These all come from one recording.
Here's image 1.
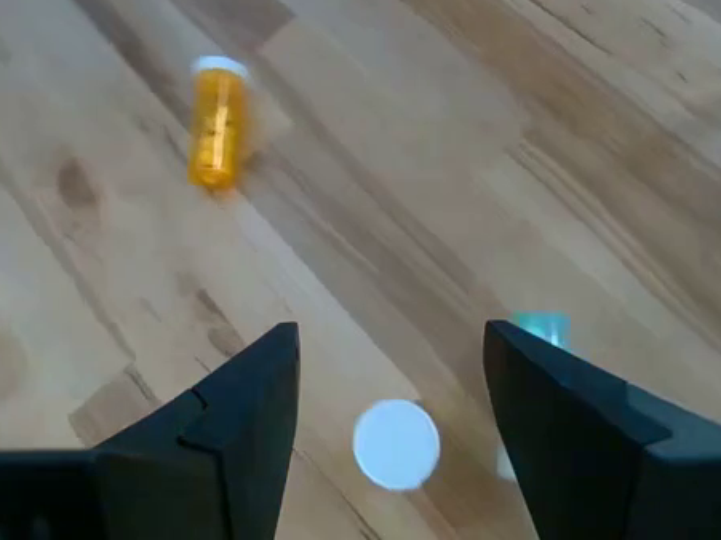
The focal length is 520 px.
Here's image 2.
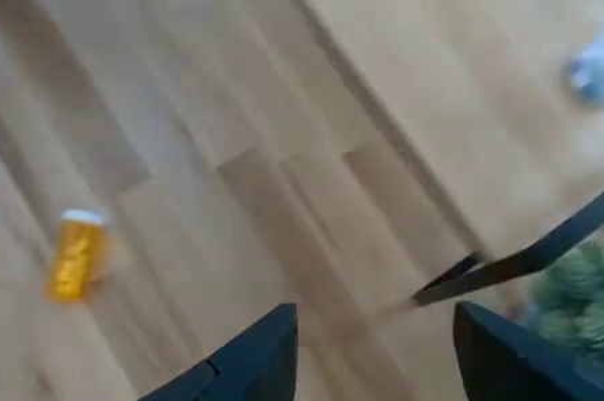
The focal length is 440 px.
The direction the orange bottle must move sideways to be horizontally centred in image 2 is right.
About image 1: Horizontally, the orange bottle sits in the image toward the left.
